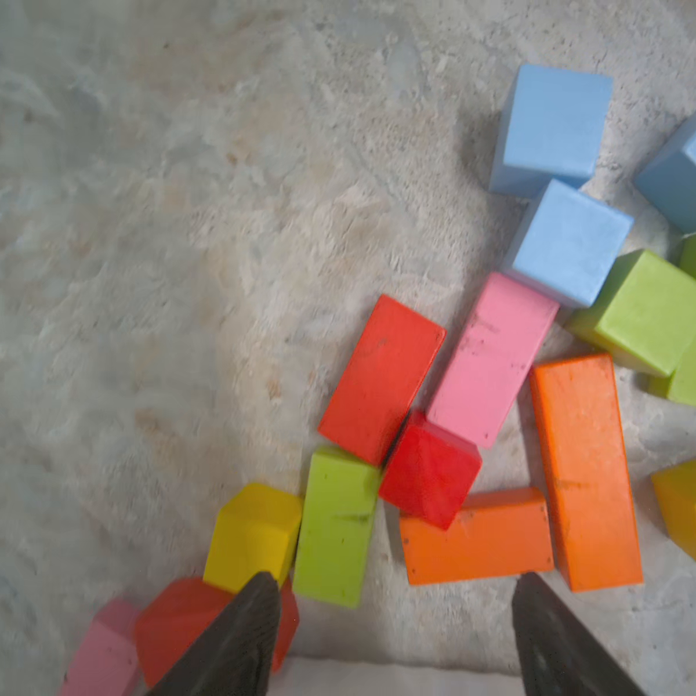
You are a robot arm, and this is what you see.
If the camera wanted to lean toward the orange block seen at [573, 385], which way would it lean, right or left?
Right.

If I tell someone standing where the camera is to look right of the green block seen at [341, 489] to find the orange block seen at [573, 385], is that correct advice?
Yes.

